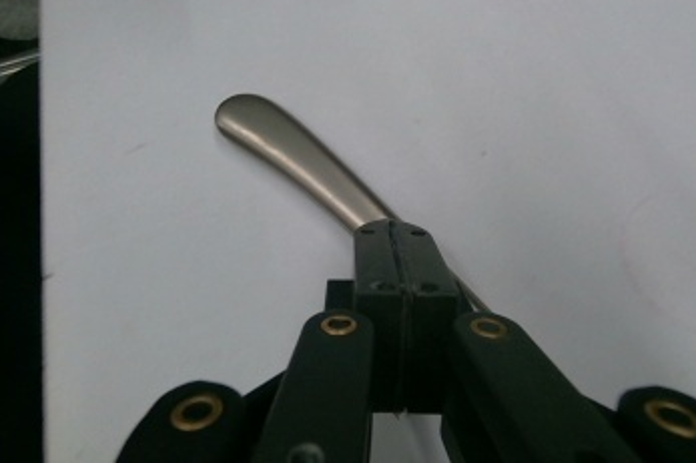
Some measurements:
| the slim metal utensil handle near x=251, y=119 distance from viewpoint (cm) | 13 |
